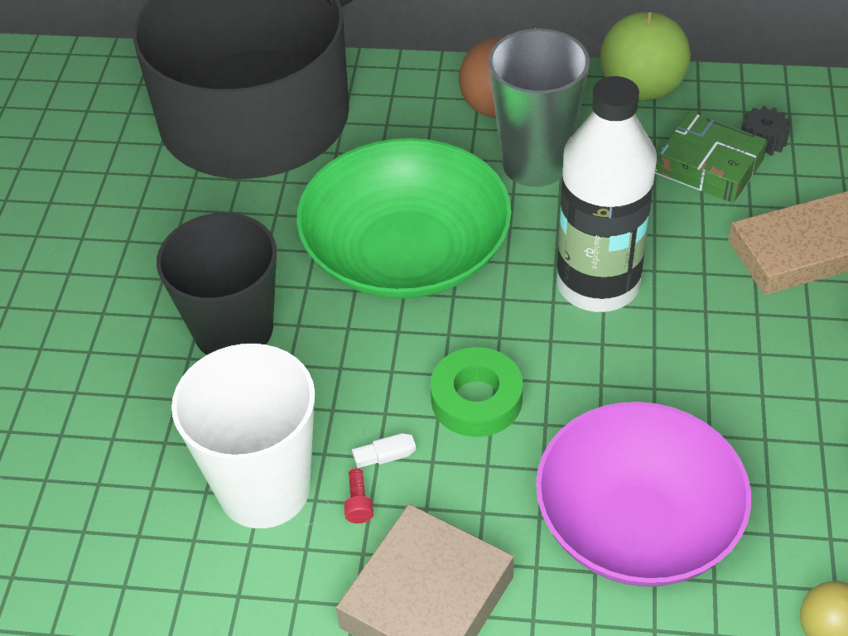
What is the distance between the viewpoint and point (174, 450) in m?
0.928

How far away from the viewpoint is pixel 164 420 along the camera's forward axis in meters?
0.945

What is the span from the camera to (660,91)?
111.3cm

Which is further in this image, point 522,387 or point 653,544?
point 522,387

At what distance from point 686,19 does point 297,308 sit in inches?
26.45

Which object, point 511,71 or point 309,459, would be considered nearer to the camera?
point 309,459

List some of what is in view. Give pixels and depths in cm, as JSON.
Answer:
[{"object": "cup", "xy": [535, 113], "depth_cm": 101.0}, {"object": "plug", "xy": [384, 450], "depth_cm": 90.8}]

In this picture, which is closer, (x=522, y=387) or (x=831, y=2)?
(x=522, y=387)

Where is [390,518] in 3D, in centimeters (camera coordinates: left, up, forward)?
(2.2, -13.3, 88.6)

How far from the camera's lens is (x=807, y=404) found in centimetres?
93.3

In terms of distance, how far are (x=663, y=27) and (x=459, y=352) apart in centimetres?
34.8

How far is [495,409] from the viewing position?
917 mm

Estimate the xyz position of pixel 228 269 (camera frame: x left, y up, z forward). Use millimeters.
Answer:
(145, 36, 991)

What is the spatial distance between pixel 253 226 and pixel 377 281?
0.367 feet

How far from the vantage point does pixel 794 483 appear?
892 millimetres

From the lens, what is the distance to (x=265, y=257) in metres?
0.963

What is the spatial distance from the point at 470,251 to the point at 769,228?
227 mm

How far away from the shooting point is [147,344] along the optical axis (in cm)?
99.0
